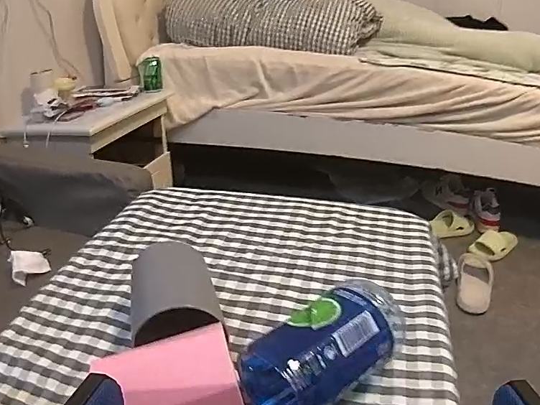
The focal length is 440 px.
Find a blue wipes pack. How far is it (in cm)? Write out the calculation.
Pixel: (322, 362)
Opposite edges: (287, 319), (351, 389)
Apparent size = sqrt((351 - 287)^2 + (389 - 319)^2) = 95 px
True size ≈ 6.2 cm
Depth = focal length * true size / apparent size = 440 * 6.2 / 95 = 28.7 cm
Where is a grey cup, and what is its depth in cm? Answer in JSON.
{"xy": [176, 295], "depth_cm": 30.5}
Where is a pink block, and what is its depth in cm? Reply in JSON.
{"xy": [178, 388], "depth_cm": 25.0}
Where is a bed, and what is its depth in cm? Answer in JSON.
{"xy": [383, 92], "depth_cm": 140.3}
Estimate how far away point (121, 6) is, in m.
1.402
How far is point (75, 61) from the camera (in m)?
1.377
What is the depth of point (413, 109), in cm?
139.5
